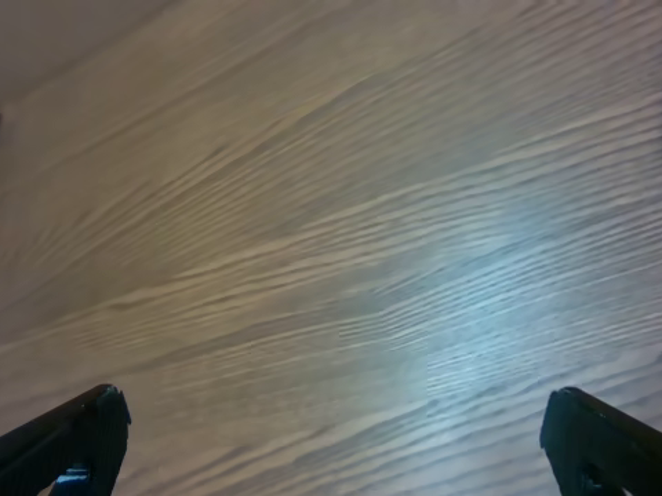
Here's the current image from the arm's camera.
- Judging by depth only, is pixel (73, 409) nearer to the viewer than pixel (137, 436)? (yes/no)
- Yes
- How far would I have to move to get from pixel (53, 205) to pixel (73, 409) in a straight line?
- 56 cm
- Report the depth value at pixel (42, 440).
- 7 cm
